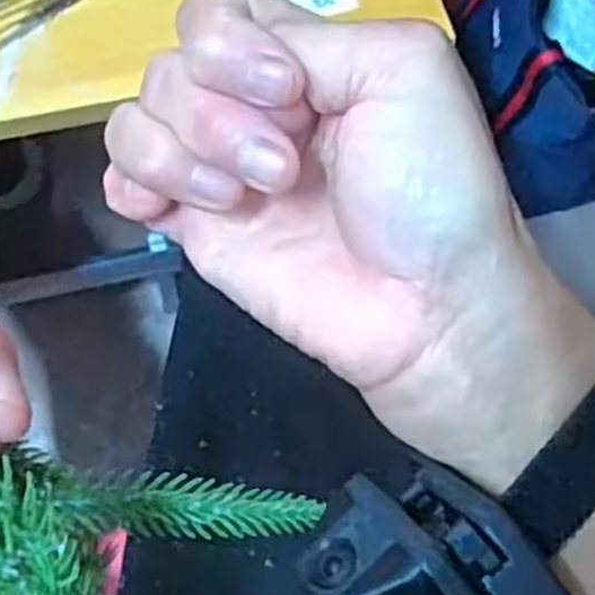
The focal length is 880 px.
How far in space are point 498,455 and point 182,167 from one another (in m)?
0.102

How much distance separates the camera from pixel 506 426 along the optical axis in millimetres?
211

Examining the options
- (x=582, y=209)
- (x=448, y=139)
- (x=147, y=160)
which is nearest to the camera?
(x=448, y=139)

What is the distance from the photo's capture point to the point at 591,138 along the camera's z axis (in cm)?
78.7

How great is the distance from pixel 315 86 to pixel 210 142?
0.028 m

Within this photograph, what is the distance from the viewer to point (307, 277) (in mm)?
220

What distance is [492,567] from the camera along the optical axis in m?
0.194

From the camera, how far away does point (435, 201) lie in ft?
0.643

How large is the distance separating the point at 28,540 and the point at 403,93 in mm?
119

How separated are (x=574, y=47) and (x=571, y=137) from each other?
0.198 m

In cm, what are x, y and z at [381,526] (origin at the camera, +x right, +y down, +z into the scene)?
(1.8, 4.9, 19.4)

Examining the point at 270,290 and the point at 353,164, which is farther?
the point at 270,290

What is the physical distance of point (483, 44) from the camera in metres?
0.860

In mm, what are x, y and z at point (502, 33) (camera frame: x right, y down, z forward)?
(191, -246, 819)

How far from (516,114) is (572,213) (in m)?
0.202

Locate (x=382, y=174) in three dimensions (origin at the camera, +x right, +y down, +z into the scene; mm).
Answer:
(19, -28, 197)

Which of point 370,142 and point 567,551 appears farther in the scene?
point 567,551

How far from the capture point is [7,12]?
17.64 inches

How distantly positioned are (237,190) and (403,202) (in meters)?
0.043

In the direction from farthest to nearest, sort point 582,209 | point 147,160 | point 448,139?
point 582,209, point 147,160, point 448,139

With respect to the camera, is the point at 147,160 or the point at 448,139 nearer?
the point at 448,139

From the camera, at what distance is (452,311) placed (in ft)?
0.673

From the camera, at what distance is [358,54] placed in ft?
0.650
